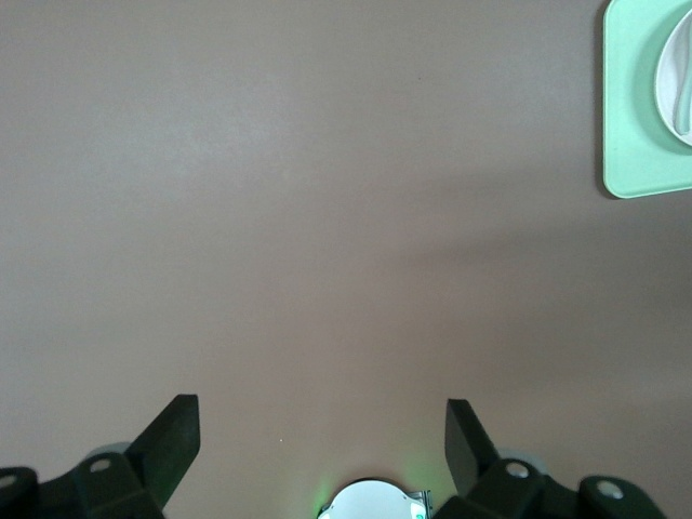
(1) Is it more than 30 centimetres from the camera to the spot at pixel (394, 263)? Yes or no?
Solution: yes
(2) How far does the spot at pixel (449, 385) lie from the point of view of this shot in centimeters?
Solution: 67.1
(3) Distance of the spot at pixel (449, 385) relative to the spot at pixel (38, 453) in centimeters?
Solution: 69.9
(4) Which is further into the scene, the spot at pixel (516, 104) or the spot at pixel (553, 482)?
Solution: spot at pixel (516, 104)
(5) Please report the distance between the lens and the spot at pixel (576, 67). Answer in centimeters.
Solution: 55.4
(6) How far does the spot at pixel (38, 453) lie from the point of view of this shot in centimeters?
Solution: 70.4
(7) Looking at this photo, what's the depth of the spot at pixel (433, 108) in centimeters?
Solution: 56.7
